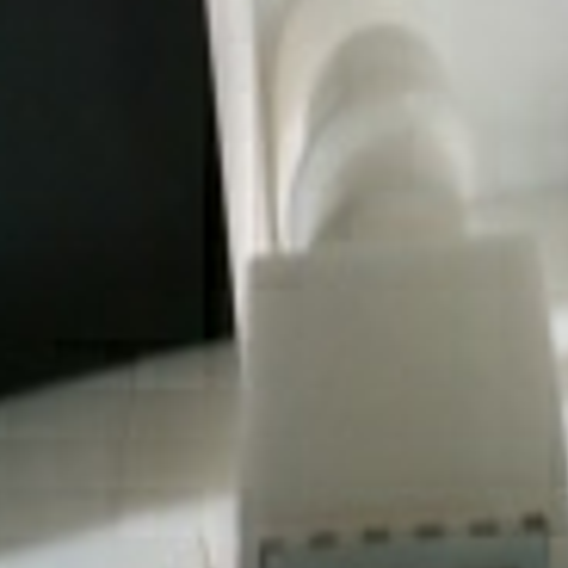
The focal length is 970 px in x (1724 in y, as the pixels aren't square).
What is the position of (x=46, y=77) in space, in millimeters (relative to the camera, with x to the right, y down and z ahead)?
(-48, -24, 203)

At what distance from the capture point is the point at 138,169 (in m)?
0.21

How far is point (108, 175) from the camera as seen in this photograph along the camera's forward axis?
21.1 cm

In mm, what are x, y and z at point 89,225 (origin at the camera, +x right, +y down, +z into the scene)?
(-42, -7, 215)

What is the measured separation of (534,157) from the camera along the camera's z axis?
0.21 meters

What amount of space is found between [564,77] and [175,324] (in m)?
0.09

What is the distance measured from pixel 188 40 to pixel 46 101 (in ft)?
0.10

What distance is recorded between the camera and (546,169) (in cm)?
21.1

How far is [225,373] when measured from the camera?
22.1 cm

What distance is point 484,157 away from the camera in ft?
0.69

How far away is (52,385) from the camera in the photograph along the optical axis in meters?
0.23

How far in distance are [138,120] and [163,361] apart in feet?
0.12

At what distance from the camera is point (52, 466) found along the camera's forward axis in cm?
21.7

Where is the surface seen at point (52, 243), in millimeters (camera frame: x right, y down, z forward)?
(-50, -5, 216)

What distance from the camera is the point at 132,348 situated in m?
0.23
